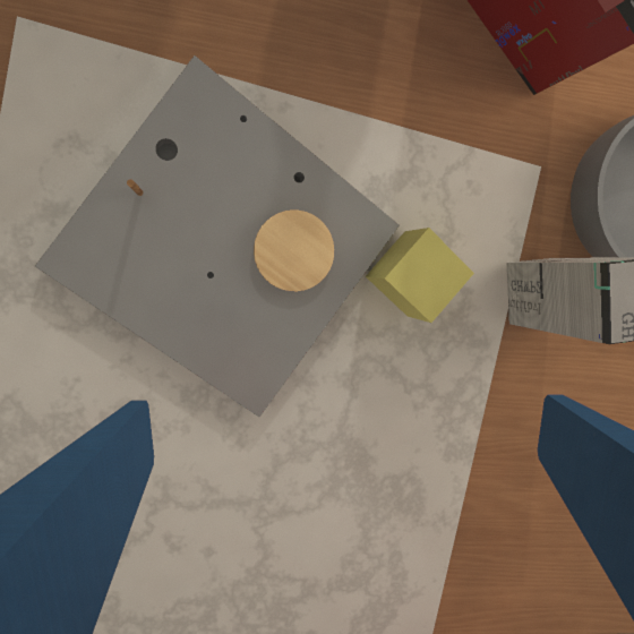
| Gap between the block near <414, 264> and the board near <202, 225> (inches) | 0.2 |
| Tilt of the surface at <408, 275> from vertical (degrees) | 90 |
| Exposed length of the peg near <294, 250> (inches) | 0.3 |
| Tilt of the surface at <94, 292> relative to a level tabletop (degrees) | 0 |
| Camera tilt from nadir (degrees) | 13 |
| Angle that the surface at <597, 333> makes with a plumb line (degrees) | 0 |
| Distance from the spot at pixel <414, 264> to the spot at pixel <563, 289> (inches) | 3.8 |
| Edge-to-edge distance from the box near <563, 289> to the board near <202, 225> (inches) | 3.7 |
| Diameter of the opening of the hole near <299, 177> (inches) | 0.3 |
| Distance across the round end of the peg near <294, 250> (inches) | 2.1 |
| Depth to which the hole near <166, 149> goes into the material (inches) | 0.6 |
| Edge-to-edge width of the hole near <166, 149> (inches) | 0.5 |
